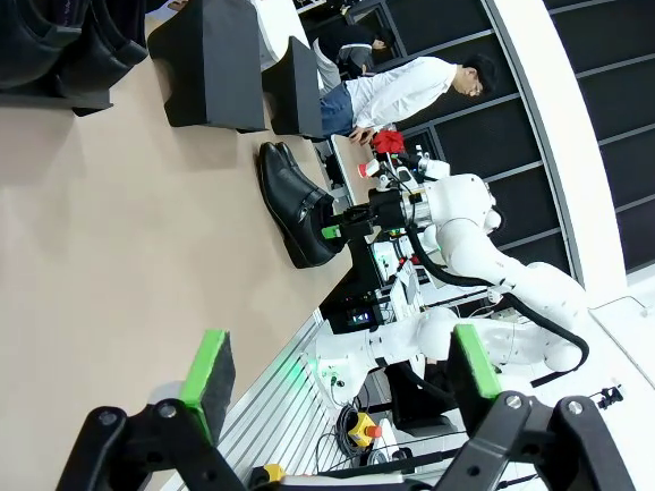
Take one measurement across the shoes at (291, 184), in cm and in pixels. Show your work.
True span ≈ 26.2 cm
Endpoints: (272, 143), (327, 261)
Apparent span = sqrt((327 - 272)^2 + (261 - 143)^2) = 130 px
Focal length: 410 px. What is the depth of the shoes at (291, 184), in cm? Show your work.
Distance = focal length * true span / apparent span = 410 * 26.2 / 130 = 82.6 cm
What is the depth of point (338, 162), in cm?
213.3
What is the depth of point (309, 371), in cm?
102.3
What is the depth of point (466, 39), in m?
4.158
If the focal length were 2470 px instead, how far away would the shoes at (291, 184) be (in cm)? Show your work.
Distance = focal length * true span / apparent span = 2470 * 26.2 / 130 = 497.8 cm
